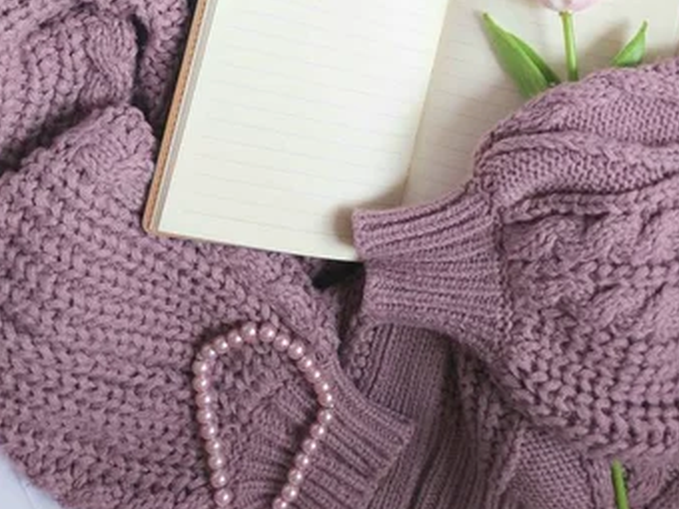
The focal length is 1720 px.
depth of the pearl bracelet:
0.806 m
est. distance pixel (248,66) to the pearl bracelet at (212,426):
0.172 m
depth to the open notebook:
0.793 m
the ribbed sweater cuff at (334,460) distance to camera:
0.823 m
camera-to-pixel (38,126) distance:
0.807 m
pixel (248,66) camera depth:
0.783 m
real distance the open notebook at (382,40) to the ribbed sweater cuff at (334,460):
0.205 m
